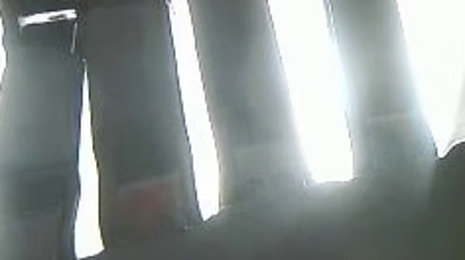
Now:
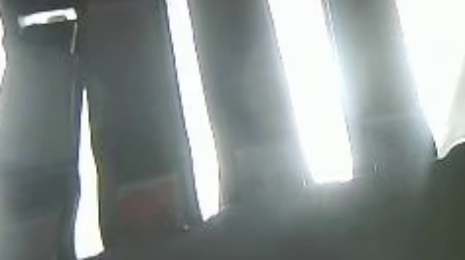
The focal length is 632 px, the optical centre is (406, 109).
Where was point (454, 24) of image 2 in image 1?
[459, 22]
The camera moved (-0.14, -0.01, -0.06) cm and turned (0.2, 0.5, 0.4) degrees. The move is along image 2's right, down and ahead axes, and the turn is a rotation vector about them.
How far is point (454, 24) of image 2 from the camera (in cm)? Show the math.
In image 1: (459, 22)
Lens distortion: small
Without the rotation = (459, 22) rotated by (-0.2, -0.5, -0.4) degrees = (453, 24)
Disparity in x = 453 - 454 = -1 px, too small to triangulate
Depth: about 77.5 cm
